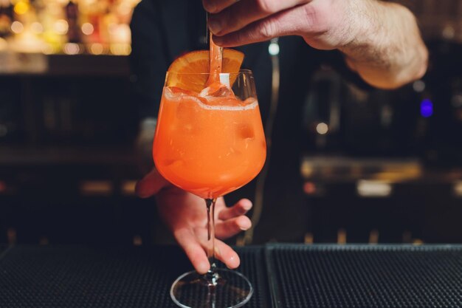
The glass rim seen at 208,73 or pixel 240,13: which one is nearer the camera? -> The nearer one is pixel 240,13.
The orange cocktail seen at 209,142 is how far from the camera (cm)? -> Close to 59 cm.
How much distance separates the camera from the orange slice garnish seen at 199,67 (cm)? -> About 59 cm.
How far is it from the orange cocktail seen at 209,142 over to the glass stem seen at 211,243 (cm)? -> About 9 cm.
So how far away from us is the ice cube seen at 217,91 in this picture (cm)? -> I'd say 58 cm.
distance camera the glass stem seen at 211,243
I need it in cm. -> 60 cm, roughly.
